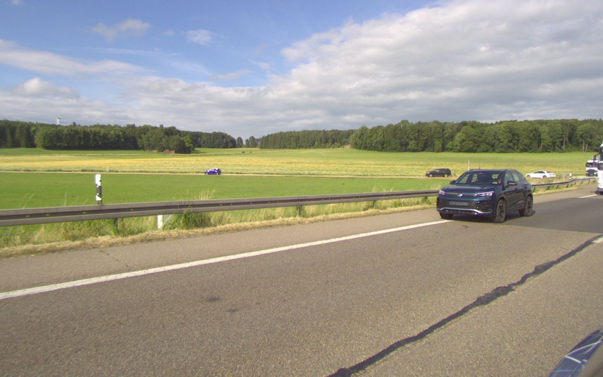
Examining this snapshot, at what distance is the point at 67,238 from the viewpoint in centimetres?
762

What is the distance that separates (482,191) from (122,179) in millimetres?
69779

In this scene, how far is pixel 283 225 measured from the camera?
10.6 meters

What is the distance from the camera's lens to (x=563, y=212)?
1462 centimetres

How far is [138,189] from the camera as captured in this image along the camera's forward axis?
48059 mm

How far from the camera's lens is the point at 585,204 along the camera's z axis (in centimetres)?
1847

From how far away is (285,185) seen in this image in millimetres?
58133

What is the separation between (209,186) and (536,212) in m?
44.7

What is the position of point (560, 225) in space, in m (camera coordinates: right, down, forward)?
(7.13, 0.98, 10.97)

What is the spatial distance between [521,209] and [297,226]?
853 centimetres

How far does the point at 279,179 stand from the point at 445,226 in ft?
209

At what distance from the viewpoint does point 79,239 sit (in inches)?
291

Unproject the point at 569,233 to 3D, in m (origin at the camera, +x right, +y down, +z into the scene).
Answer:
(6.55, 1.05, 9.79)

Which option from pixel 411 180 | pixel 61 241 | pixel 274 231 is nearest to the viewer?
pixel 61 241

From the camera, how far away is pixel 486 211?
1162 centimetres

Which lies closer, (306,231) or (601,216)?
(306,231)

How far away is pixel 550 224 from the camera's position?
1135 centimetres

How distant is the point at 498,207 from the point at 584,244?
353cm

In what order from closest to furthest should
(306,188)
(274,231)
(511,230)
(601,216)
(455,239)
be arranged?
1. (455,239)
2. (274,231)
3. (511,230)
4. (601,216)
5. (306,188)

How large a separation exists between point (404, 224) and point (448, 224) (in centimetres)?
139

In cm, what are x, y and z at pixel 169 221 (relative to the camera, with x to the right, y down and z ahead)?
(-358, 87, 995)

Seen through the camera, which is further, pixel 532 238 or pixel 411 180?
pixel 411 180

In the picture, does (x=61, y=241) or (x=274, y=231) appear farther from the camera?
(x=274, y=231)
